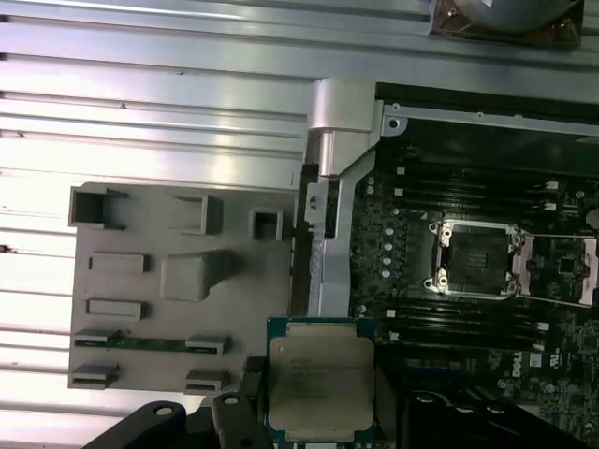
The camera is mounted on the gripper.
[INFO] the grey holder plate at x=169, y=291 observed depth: 23.8 centimeters.
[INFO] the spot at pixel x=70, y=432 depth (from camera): 37.8 centimeters.
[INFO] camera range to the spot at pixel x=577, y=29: 38.9 centimeters.
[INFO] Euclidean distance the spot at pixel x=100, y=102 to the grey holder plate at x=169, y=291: 25.7 centimeters.
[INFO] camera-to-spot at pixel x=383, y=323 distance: 36.1 centimeters.
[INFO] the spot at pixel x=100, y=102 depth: 38.3 centimeters.
